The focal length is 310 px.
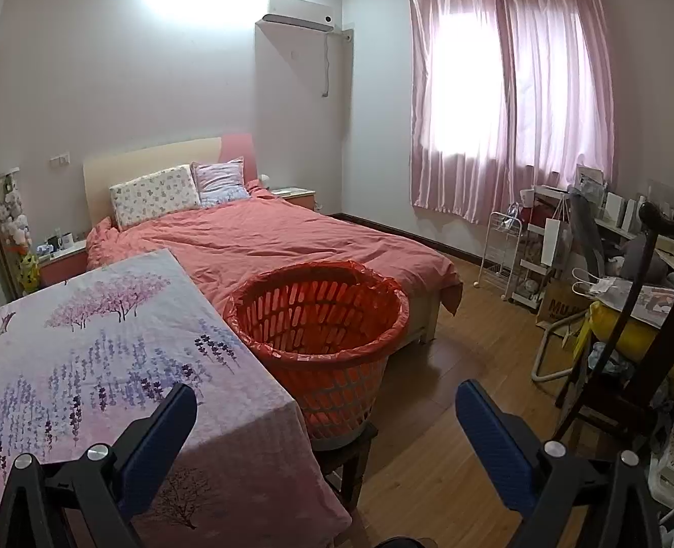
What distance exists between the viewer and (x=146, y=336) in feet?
1.157

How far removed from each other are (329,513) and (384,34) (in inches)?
134.06

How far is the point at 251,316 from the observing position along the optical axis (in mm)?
504

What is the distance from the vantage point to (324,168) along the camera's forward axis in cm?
318.2

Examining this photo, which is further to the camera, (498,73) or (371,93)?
(371,93)

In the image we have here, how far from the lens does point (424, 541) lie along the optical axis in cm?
60.6

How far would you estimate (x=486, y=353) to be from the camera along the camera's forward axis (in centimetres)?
141.0

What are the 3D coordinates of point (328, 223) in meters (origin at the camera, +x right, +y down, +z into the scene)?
(-0.049, -0.283, 1.731)

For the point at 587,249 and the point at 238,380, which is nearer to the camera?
the point at 238,380

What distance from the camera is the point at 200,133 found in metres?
2.237

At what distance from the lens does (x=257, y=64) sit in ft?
7.596

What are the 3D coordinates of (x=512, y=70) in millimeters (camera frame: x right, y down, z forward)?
(1247, -1468, 1612)

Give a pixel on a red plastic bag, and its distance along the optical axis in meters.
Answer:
(392,285), 0.497 meters

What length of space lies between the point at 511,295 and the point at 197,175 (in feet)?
8.056

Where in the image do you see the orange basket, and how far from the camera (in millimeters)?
(318, 320), 606 millimeters

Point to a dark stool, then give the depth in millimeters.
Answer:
[354,452], 484 millimeters

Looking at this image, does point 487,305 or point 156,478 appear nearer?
point 156,478

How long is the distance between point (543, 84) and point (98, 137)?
3.209 metres

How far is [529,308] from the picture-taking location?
70.81 inches

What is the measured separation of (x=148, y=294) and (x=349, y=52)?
11.058 ft
